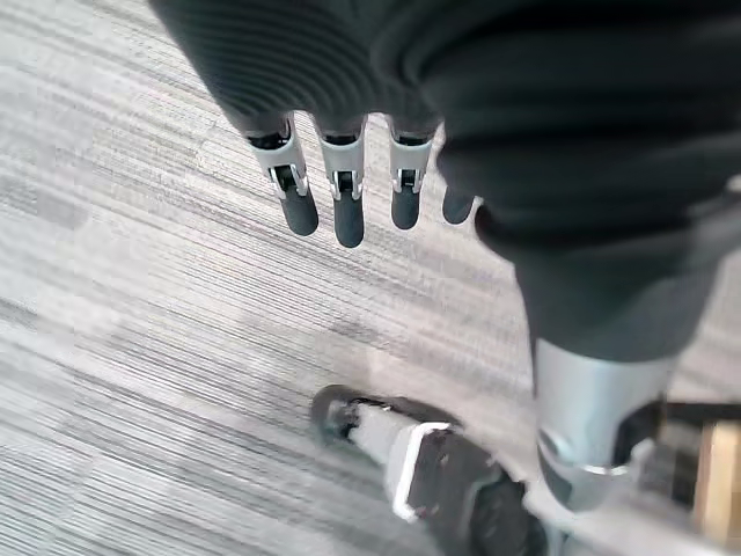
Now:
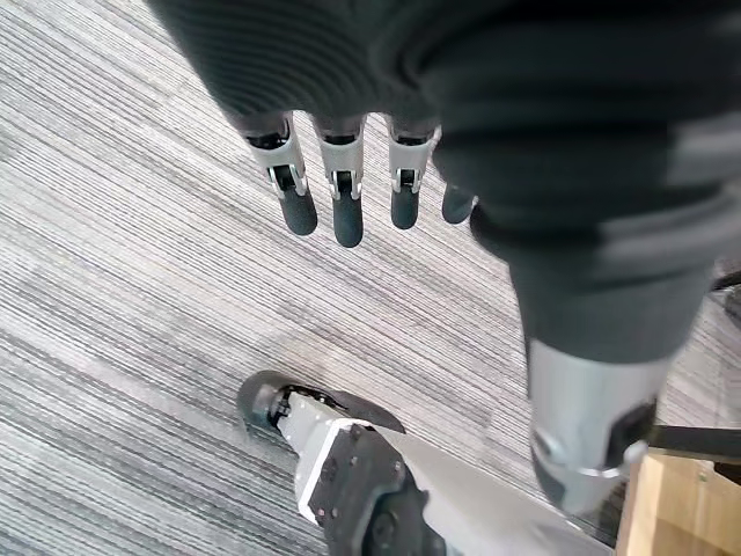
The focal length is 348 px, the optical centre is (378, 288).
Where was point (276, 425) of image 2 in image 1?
[347, 436]
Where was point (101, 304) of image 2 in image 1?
[179, 343]
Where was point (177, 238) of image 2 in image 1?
[233, 274]
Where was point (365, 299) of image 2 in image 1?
[411, 306]
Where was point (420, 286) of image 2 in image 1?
[464, 286]
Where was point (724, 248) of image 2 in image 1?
on the gripper
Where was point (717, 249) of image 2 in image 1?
on the gripper
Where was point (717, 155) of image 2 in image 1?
on the gripper
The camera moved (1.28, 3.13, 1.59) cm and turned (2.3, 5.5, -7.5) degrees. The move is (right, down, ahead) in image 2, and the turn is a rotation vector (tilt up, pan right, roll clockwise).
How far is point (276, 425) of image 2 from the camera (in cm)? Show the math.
Same point in image 1: (347, 436)
Lens distortion: small
Corrected for the turn = (347, 436) rotated by (-2.3, -5.5, 7.5) degrees = (291, 448)
Parallax in y = 448 - 425 = 23 px
Pixels from centre = 448 - 288 = 160 px
Depth = (focal length · move down - pixels from centre · move ahead) / parallax = (348 · 3.13 - 160 · 1.59) / 23 = (1089.24 - 254.4) / 23 = 834.84 / 23 = 36.3 cm
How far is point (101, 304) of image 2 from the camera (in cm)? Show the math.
Same point in image 1: (179, 343)
Lens distortion: small
Corrected for the turn = (179, 343) rotated by (-2.3, -5.5, 7.5) degrees = (124, 331)
Parallax in y = 331 - 304 = 27 px
Pixels from centre = 331 - 288 = 43 px
Depth = (focal length · move down - pixels from centre · move ahead) / parallax = (348 · 3.13 - 43 · 1.59) / 27 = (1089.24 - 68.37) / 27 = 1020.87 / 27 = 37.8 cm
